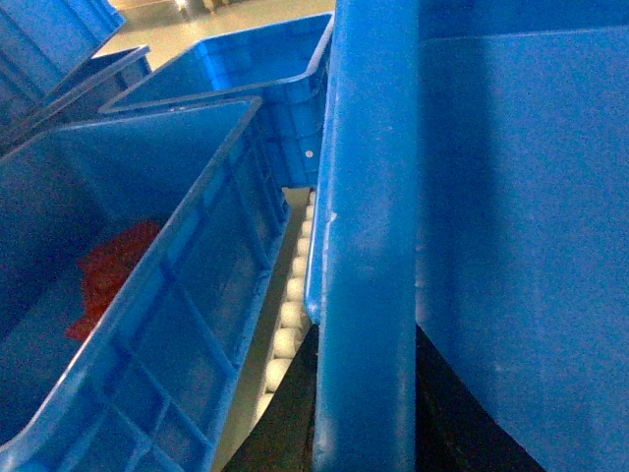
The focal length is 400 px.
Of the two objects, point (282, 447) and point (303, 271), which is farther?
point (303, 271)

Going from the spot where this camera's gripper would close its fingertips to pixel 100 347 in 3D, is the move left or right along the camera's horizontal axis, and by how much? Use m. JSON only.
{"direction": "left", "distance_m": 0.127}

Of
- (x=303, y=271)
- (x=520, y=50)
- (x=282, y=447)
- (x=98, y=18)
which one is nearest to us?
(x=282, y=447)

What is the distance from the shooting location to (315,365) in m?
0.076

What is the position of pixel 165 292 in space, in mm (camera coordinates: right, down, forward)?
(-108, 34, 272)

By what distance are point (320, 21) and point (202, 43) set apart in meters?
0.262

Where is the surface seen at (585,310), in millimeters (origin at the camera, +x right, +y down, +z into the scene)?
(136, 35, 202)

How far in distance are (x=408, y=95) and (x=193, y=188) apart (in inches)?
10.57

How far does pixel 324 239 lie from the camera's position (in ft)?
0.228

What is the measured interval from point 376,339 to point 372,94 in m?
0.047

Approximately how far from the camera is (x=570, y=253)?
20.9 cm

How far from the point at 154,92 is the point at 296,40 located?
321 millimetres

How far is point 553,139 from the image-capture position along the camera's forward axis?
225mm

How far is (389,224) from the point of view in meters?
0.070

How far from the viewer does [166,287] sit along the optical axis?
27.3 cm

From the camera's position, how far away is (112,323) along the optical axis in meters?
0.221

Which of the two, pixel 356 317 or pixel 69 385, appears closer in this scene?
pixel 356 317

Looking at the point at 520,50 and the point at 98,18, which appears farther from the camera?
the point at 98,18

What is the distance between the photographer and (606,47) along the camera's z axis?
0.248 metres

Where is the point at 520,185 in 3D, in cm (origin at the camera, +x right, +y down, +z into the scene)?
(11.0, -3.2, 21.8)

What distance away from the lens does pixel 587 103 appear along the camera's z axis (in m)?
0.237

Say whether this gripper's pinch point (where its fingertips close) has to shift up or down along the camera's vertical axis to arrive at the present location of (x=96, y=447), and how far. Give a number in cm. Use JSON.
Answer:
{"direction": "down", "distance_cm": 8.8}

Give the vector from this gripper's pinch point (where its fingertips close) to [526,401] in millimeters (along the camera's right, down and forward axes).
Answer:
(90, 54, 89)

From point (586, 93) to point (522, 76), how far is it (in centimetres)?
3.9

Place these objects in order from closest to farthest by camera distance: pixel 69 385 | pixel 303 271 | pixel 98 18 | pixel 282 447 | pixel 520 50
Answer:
pixel 282 447 → pixel 69 385 → pixel 520 50 → pixel 303 271 → pixel 98 18

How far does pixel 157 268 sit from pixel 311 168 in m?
0.329

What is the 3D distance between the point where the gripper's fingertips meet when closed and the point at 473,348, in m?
0.128
